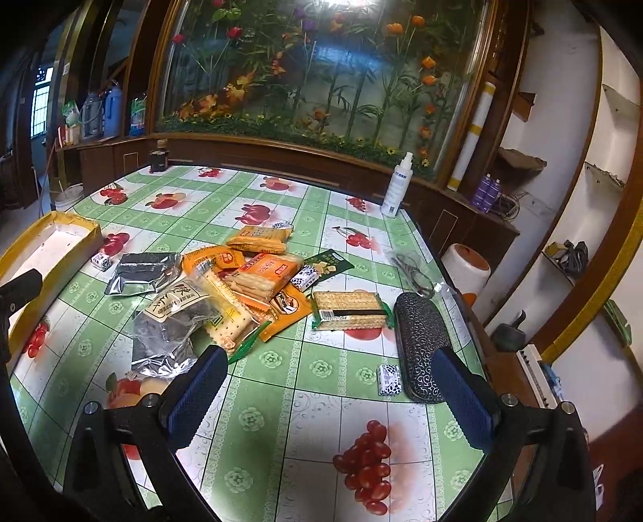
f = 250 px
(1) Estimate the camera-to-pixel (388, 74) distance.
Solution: about 37.2 inches
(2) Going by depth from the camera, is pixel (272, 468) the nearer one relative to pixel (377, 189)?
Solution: yep
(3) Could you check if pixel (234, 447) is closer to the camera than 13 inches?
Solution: yep
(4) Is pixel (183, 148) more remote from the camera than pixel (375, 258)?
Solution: yep
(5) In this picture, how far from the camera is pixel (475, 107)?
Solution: about 36.5 inches
